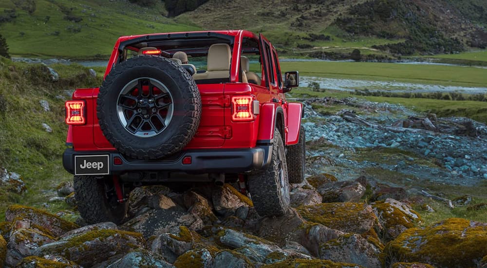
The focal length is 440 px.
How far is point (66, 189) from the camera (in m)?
8.38
